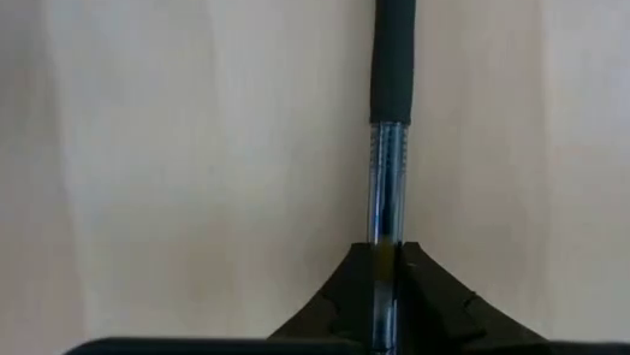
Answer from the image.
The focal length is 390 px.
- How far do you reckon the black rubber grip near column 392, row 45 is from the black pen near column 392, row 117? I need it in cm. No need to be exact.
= 2
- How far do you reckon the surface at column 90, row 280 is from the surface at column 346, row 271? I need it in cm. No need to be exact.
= 8
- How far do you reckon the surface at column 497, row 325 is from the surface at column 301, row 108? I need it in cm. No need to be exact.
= 7
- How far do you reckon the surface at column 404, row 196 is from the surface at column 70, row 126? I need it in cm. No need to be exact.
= 10
